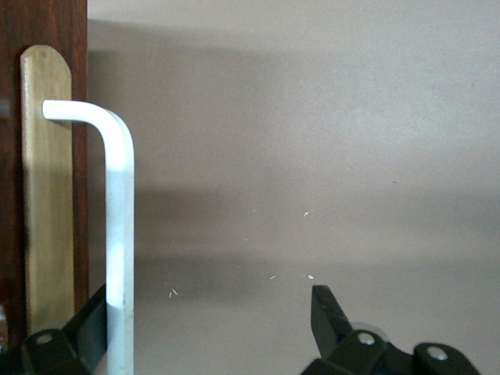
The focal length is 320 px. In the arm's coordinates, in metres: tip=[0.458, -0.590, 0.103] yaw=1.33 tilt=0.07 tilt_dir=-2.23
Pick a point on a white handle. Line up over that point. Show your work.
White handle: at (114, 131)
Going straight down, the gripper lands at: (234, 248)
Error right in the picture ≈ -0.032 m
Error up in the picture ≈ 0.086 m
Picture right, in the arm's axes = (cos(yaw), sin(yaw)) = (cos(1.33), sin(1.33)) = (0.238, 0.971)
Picture up, in the arm's axes = (-sin(yaw), cos(yaw)) = (-0.971, 0.238)
Move = error right · picture right + error up · picture up = -0.032 · (0.238, 0.971) + 0.086 · (-0.971, 0.238) = (-0.091, -0.011) m
Target = tip + move = (0.458, -0.590) + (-0.091, -0.011) = (0.367, -0.601) m
Distance to move = √((-0.091)² + (-0.011)²) = 0.092 m
Lined up before the move (within 0.02 m)? 0.092 ≥ 0.02, so no
